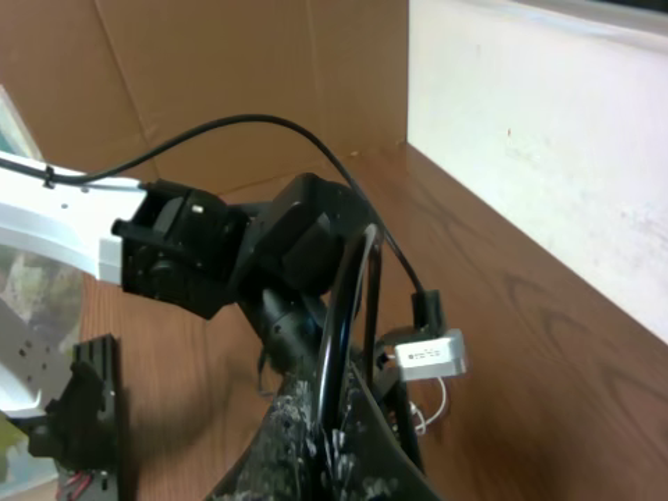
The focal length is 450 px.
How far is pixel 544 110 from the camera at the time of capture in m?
0.72

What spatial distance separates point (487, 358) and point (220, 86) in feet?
2.36

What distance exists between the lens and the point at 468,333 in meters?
0.69

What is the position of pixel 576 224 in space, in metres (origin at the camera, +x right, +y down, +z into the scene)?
(0.382, -0.041, 0.727)

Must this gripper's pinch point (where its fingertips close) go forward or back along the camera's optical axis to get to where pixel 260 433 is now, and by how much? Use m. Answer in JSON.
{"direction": "back", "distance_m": 0.027}

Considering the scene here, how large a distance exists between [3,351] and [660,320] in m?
0.79

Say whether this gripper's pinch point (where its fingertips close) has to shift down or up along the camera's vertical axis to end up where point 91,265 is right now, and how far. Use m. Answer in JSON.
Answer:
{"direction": "up", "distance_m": 0.025}

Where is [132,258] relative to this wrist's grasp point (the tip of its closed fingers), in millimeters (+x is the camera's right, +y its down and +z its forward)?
(-124, -30, 187)

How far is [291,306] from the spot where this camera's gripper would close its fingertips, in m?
0.22

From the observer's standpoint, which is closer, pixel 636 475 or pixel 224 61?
pixel 636 475

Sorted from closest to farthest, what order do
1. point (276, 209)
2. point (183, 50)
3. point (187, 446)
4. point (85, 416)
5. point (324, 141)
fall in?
point (276, 209) < point (85, 416) < point (187, 446) < point (183, 50) < point (324, 141)

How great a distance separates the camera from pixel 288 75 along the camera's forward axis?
0.96m

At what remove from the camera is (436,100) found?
0.99m

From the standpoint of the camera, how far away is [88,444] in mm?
522

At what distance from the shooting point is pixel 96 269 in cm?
28.1

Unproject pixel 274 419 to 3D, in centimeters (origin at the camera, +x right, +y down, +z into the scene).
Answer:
(-1.0, 2.7, 7.2)

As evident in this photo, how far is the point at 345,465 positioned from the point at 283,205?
0.749 feet

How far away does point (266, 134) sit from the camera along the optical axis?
3.359 ft

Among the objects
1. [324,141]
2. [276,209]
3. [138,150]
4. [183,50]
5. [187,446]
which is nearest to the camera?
[276,209]

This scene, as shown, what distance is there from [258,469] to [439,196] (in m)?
0.95

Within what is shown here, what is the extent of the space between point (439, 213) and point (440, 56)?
0.32m

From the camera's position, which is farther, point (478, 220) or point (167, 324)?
point (478, 220)

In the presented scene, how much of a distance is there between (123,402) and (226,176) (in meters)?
0.57

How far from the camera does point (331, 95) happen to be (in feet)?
3.35

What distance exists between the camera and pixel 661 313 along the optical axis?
63.3 cm

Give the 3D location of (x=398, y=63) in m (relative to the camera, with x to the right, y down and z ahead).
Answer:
(0.146, -0.426, 1.031)

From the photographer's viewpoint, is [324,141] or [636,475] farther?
[324,141]
